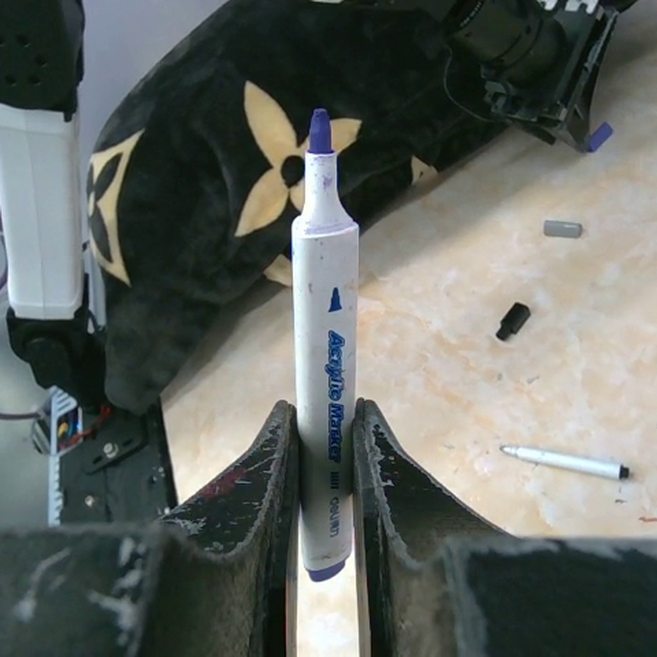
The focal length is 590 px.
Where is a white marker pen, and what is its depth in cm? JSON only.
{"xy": [325, 232], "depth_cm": 10.5}
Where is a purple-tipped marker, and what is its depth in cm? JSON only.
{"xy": [325, 123], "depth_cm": 10.5}
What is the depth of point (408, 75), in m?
0.52
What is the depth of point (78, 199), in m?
0.46
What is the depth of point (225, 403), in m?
0.56
